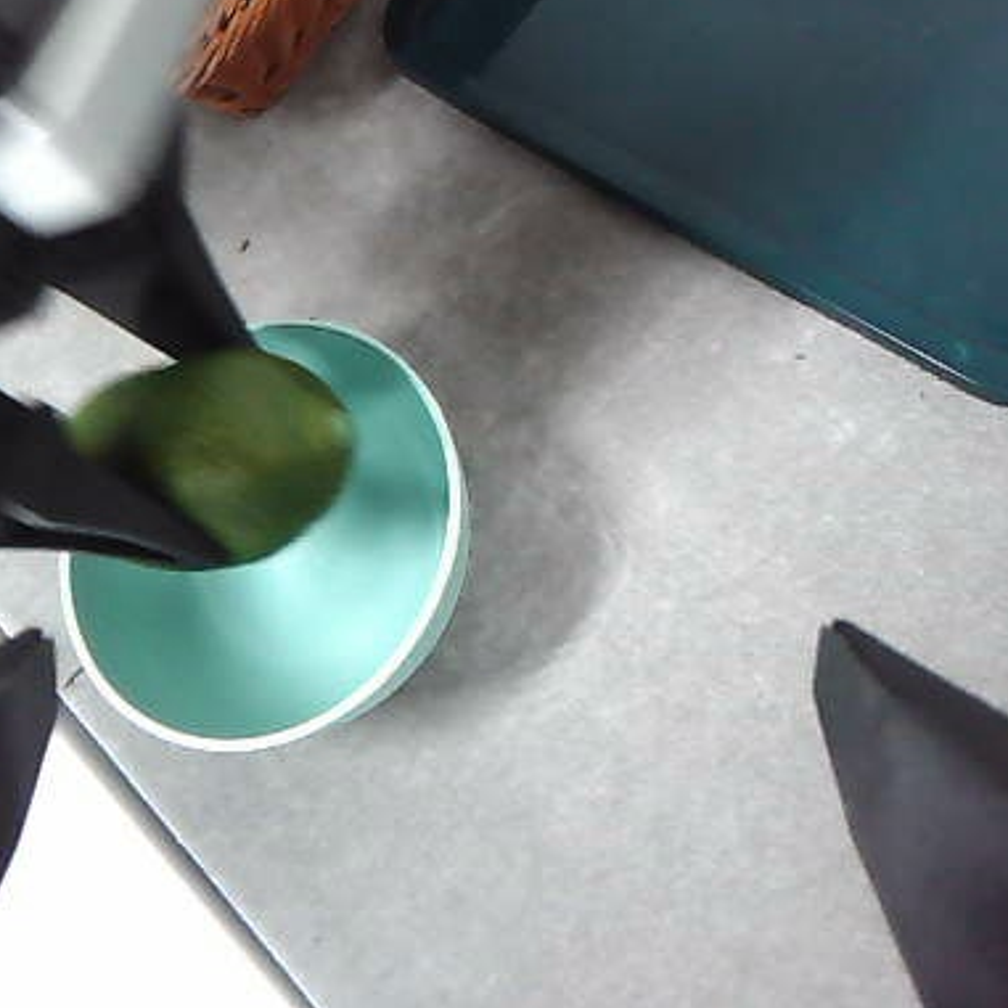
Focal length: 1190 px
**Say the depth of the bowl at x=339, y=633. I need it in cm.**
~35.6 centimetres.

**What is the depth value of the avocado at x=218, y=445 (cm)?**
~26.9 centimetres.

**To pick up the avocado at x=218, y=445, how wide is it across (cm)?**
~5.6 centimetres.

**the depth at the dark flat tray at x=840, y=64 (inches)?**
~14.8 inches.

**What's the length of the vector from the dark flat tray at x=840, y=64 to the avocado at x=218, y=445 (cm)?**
~23.4 centimetres.

